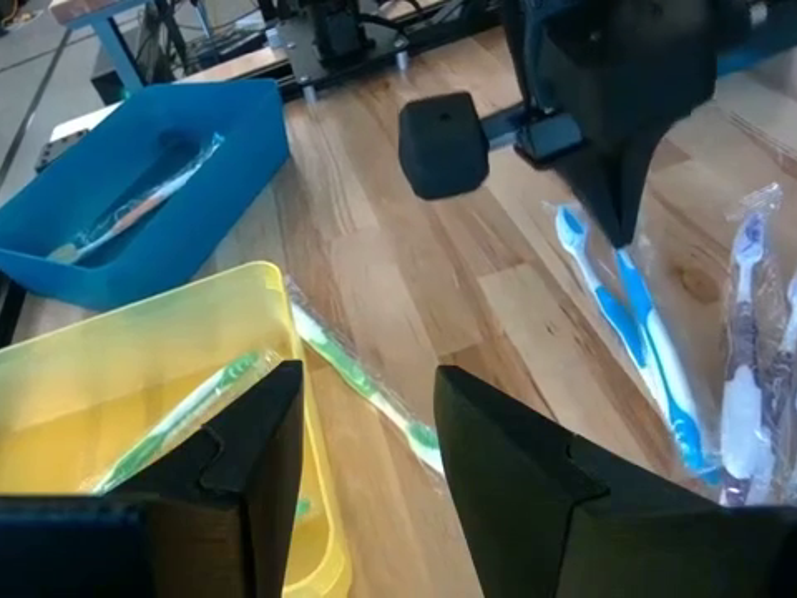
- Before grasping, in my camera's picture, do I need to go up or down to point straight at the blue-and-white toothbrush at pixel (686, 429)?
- Down
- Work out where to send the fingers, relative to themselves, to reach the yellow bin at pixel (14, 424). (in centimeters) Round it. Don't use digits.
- Left by twenty-two centimetres, down by fifteen centimetres, forward by twenty-two centimetres
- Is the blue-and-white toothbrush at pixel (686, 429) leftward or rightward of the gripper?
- Right
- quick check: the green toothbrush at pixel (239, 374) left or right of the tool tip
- Left
